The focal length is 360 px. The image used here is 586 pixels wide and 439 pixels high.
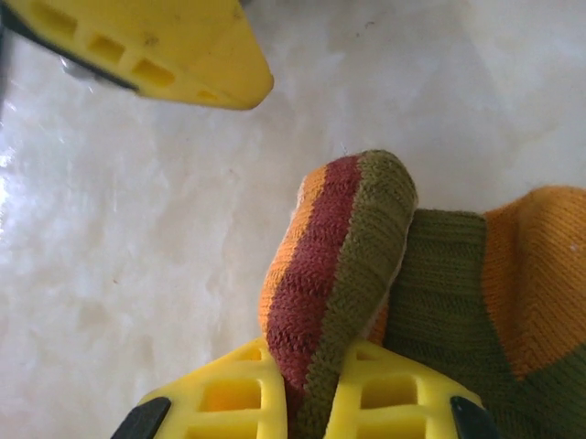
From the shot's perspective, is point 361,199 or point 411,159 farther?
point 411,159

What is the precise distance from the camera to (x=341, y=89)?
136 millimetres

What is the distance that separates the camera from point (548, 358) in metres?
0.084

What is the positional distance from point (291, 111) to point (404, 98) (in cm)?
4.2

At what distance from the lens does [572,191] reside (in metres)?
0.090

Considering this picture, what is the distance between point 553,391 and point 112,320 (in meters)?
0.140

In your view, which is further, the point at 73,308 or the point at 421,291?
the point at 73,308

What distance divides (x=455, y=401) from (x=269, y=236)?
79mm

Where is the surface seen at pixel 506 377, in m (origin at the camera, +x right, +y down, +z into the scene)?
(0.053, 0.038, 0.089)

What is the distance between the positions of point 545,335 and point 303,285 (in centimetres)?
6.0

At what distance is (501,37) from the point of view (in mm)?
124

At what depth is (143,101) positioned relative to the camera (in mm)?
165

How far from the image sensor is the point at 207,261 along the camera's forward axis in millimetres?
132

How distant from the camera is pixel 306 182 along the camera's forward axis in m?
0.096

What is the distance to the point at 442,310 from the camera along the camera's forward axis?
9.7 cm

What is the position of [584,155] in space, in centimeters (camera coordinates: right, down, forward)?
(8.6, -2.0, 10.6)

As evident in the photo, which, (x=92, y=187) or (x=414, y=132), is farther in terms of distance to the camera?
(x=92, y=187)
